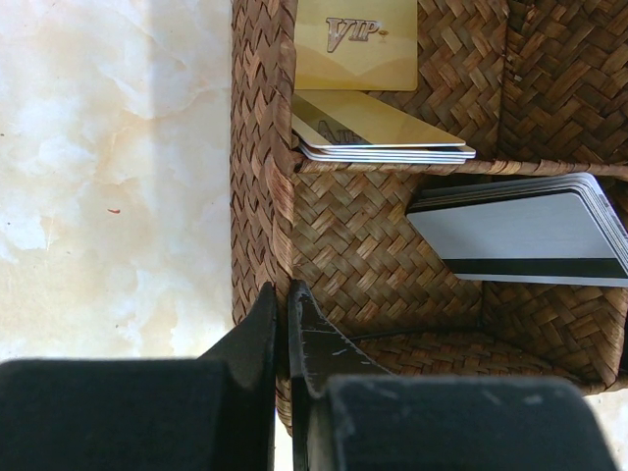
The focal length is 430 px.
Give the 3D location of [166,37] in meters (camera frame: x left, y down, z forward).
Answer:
(0.063, -0.084, 0.176)

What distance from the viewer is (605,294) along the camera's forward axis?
189 millimetres

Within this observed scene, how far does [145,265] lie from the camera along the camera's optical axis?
186 millimetres

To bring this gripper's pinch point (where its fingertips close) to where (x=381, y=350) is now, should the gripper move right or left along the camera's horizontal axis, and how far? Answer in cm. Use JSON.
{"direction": "right", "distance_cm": 4.4}

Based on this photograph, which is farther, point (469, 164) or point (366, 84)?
point (366, 84)

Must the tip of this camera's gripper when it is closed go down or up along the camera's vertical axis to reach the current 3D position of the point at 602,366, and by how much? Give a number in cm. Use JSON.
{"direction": "down", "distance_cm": 3.8}

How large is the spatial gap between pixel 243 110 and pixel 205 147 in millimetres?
34

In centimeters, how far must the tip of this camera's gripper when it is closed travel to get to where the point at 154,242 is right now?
7.4

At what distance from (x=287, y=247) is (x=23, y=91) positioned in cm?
12.7

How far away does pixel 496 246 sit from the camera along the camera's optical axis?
8.08 inches

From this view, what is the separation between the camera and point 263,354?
8.3cm

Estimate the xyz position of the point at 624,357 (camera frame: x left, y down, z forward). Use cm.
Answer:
(-13.6, 5.3, 19.3)

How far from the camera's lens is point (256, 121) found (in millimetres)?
143

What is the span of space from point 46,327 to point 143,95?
0.354ft

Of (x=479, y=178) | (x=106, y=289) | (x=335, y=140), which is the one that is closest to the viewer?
(x=335, y=140)

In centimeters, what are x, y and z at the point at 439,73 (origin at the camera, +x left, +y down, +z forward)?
(-6.5, -8.6, 22.7)

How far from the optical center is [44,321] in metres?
0.174

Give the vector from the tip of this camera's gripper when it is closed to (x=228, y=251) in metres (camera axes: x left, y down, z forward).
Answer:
(0.031, -0.012, 0.050)

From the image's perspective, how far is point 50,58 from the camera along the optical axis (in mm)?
161

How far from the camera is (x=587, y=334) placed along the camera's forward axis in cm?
19.6

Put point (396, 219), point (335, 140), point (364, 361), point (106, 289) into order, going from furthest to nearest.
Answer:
1. point (396, 219)
2. point (106, 289)
3. point (335, 140)
4. point (364, 361)

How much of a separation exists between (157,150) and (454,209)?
5.45 inches

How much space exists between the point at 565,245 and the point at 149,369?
18.6cm

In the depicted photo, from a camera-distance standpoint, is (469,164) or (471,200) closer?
(469,164)

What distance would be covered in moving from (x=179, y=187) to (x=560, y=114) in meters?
0.185

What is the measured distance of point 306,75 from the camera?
7.79 inches

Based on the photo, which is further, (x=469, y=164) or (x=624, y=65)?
(x=624, y=65)
